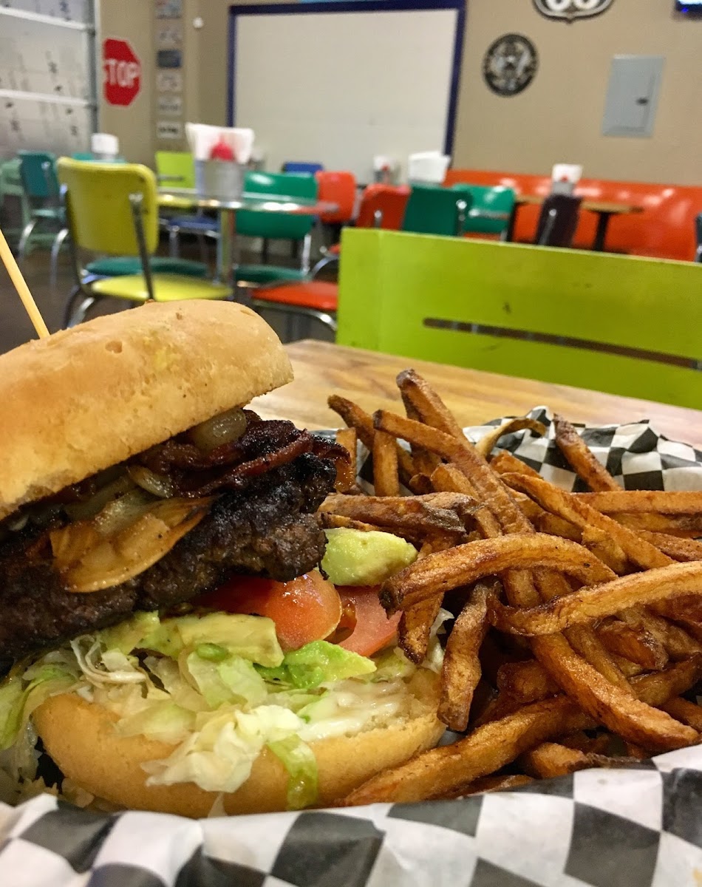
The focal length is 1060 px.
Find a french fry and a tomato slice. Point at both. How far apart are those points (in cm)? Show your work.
French fry: at (472, 755), depth ≈ 27.9 cm
Tomato slice: at (283, 606), depth ≈ 30.5 cm
Gap across the image ≈ 6.2 cm
Depth gap = 30.5 − 27.9 = 2.6 cm
Distance = √(gap across the image² + depth gap²) = √(6.2² + 2.6²) = 6.7 cm
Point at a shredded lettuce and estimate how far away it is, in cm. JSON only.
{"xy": [318, 666], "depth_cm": 29.8}
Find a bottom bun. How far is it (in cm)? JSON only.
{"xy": [266, 780], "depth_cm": 27.5}
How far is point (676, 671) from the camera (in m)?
0.309
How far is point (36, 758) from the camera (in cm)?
29.5
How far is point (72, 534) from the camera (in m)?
0.282
